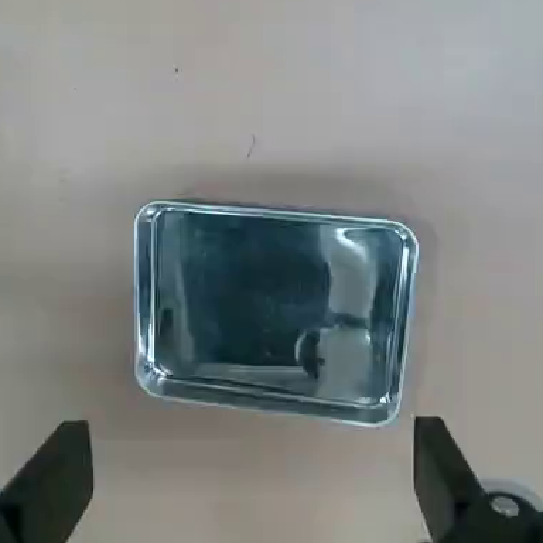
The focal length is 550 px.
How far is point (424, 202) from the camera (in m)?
0.49
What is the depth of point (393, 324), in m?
0.52
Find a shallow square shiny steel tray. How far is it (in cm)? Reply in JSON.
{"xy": [273, 308], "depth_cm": 53.6}
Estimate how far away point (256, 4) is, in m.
0.48
